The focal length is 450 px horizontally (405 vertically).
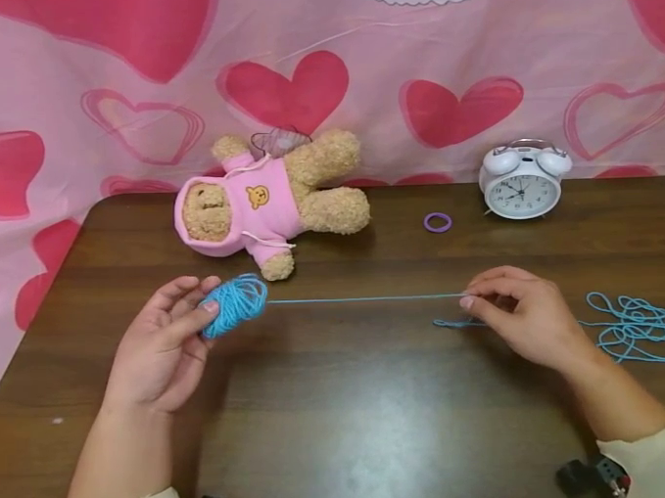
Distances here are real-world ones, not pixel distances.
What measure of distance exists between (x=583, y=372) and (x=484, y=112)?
35.1 cm

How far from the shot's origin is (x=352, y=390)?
21.66 inches

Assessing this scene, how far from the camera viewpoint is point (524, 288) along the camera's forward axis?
1.473ft

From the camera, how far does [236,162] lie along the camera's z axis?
2.138 ft

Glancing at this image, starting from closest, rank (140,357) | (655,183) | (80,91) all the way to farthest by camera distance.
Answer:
(140,357)
(80,91)
(655,183)

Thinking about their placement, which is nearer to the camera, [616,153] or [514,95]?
[514,95]

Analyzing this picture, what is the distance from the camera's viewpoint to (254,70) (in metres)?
0.525

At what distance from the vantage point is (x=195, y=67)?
20.26 inches

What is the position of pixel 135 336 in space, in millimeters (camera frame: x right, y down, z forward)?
(-184, 91, 471)

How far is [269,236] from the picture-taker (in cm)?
63.8

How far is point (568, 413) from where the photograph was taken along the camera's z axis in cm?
49.3

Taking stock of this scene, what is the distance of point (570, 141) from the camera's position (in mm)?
592

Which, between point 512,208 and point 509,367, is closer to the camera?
point 509,367

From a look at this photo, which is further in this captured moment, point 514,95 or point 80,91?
point 80,91

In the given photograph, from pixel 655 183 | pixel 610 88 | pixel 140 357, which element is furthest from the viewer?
pixel 655 183

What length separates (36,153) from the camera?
1.973 feet

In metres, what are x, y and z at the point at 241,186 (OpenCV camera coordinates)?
(-0.123, -0.096, 0.639)

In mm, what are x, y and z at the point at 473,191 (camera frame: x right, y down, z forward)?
(220, -99, 685)

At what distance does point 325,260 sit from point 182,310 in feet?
0.689

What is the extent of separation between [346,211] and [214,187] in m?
0.188

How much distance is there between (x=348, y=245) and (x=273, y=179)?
0.490 feet

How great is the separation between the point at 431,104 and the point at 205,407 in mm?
480

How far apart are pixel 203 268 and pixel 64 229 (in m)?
0.228
